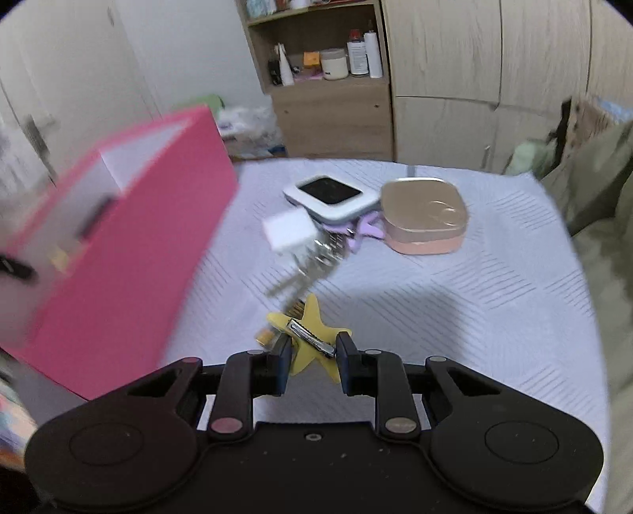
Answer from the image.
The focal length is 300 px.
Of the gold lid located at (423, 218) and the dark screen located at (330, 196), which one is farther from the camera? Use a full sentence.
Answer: Ranking the dark screen located at (330, 196) and the gold lid located at (423, 218) by depth, the farther comes out as the dark screen.
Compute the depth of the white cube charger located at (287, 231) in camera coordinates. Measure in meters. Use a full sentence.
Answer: In this image, the depth of the white cube charger located at (287, 231) is roughly 0.237m.
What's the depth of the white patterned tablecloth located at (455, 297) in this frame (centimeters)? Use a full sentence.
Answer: From the viewpoint of this photo, the white patterned tablecloth located at (455, 297) is 19.0cm away.
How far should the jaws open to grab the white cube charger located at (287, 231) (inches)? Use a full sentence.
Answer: Measured across, the white cube charger located at (287, 231) comes to 1.6in.
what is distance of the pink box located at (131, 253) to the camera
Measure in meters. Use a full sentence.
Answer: In this image, the depth of the pink box located at (131, 253) is roughly 0.189m.
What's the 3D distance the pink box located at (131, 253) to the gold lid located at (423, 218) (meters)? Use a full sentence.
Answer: The Euclidean distance from the pink box located at (131, 253) to the gold lid located at (423, 218) measures 0.221m.
